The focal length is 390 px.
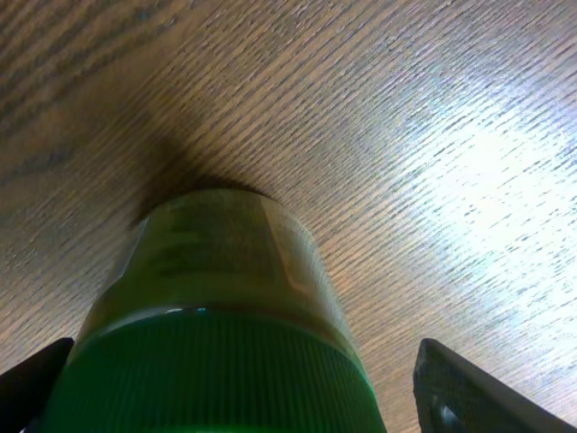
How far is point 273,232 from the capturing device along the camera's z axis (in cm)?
10.0

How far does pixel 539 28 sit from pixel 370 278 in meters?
0.090

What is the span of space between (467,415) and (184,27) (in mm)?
110

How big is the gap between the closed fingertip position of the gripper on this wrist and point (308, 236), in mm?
44

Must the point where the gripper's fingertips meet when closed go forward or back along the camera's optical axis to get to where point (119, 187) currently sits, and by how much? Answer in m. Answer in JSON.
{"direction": "forward", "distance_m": 0.023}

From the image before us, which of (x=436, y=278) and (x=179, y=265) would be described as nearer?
(x=179, y=265)

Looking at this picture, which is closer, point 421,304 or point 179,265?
point 179,265

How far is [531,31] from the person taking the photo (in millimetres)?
115

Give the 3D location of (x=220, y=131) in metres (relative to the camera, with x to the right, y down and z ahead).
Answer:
(-0.020, -0.025, 0.115)

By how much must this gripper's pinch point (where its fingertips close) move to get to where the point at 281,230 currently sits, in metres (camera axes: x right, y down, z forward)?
(0.008, -0.031, 0.012)

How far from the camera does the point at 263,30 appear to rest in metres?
0.105

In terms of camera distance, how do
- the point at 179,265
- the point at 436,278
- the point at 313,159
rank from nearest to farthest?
the point at 179,265 < the point at 313,159 < the point at 436,278

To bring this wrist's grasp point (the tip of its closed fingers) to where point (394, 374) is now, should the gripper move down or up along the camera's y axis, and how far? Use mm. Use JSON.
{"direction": "down", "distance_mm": 32}

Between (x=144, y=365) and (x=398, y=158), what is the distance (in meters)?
0.097

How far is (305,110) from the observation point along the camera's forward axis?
0.378ft

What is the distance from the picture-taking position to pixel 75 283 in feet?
0.426

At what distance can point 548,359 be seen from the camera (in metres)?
0.175

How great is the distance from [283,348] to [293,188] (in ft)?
0.223

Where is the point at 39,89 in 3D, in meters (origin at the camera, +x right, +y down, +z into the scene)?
(-0.070, -0.036, 0.102)

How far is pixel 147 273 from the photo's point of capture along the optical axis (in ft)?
0.258

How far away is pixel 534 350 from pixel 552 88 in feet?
0.356

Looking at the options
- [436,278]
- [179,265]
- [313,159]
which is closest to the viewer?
[179,265]

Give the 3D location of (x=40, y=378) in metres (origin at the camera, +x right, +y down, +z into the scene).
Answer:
(-0.049, 0.032, 0.072)

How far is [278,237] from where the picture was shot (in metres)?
0.100

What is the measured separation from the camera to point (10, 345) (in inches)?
5.42

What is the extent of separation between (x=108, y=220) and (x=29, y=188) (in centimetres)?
2.6

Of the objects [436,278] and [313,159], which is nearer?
[313,159]
